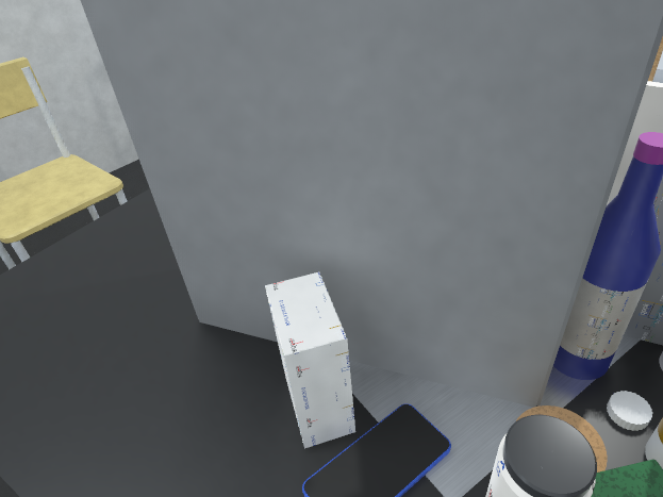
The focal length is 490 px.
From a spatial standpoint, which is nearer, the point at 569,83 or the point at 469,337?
the point at 569,83

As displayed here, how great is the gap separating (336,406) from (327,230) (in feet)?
0.61

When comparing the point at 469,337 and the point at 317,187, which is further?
the point at 469,337

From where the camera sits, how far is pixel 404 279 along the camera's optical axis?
51.3 cm

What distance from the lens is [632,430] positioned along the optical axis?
0.53 metres

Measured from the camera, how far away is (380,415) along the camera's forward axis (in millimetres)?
571

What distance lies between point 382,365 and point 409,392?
48 millimetres

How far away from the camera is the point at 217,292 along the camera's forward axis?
2.142ft

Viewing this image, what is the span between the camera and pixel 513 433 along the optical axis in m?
0.40

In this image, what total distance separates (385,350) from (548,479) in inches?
10.14

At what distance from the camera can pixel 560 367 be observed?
1.943ft

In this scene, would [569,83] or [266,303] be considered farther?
[266,303]

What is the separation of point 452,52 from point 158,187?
365mm

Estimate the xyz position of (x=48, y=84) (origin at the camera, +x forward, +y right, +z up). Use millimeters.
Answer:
(2506, -1406, 814)

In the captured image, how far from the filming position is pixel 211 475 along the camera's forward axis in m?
0.53

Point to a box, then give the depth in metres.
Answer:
[313,358], 0.459 metres

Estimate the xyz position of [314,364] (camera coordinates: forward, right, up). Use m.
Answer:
(0.464, -0.016, -0.110)

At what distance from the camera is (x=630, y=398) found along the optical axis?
545 mm
